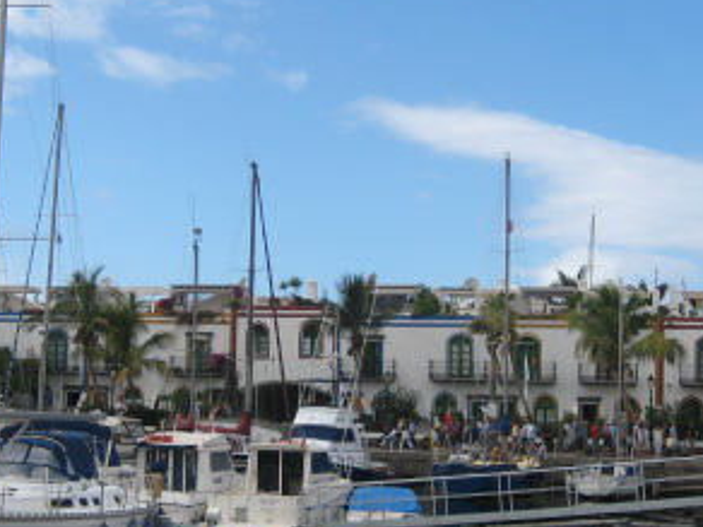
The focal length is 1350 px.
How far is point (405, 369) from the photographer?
69.6 meters

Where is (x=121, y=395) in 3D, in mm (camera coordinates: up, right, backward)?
(-6808, -11812, -68889)

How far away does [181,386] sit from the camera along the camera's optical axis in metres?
69.3

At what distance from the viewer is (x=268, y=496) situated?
94.8 feet

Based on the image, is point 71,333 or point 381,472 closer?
point 381,472

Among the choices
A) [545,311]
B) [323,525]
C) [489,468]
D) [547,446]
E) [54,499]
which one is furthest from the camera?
[545,311]

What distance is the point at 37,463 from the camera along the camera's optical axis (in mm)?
26037

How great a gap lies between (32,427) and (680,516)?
82.7ft

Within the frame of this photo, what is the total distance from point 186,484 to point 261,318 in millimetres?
38588

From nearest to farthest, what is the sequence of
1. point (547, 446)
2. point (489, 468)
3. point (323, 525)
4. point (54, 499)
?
point (54, 499) → point (323, 525) → point (489, 468) → point (547, 446)

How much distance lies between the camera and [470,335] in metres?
68.4

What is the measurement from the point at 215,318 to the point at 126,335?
6.10m

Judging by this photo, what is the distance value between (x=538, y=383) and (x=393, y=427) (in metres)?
7.93

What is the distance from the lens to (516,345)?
2650 inches

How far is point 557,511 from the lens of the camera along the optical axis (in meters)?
28.0

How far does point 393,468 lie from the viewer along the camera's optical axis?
54995mm

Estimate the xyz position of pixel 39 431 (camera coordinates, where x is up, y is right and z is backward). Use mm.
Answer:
(-3504, -6478, -27755)

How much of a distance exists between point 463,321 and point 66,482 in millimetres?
44458

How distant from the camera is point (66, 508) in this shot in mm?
24850

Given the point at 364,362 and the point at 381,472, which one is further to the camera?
the point at 364,362

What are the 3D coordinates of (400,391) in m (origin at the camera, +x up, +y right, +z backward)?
(-6.53, 2.50, -69.23)

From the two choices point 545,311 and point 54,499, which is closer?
point 54,499

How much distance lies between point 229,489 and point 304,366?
37.9 metres
